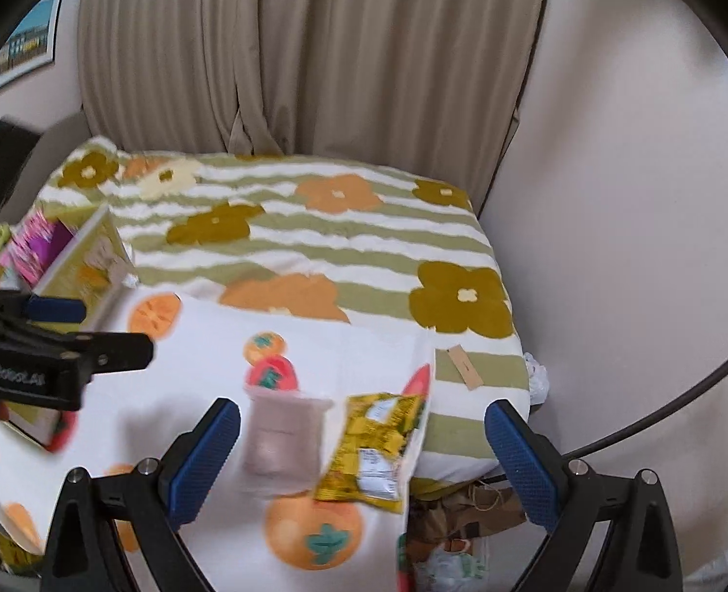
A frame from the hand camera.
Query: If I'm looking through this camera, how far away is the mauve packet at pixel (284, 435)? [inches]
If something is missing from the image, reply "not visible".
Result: 9.1 inches
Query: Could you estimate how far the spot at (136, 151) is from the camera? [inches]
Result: 44.1 inches
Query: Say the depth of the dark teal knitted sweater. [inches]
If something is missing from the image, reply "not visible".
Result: not visible
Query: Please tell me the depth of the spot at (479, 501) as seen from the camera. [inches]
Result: 22.4 inches
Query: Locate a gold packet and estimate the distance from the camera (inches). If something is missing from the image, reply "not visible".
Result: (378, 449), 8.5 inches
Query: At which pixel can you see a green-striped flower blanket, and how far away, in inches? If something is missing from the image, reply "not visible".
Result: (339, 240), 31.5 inches
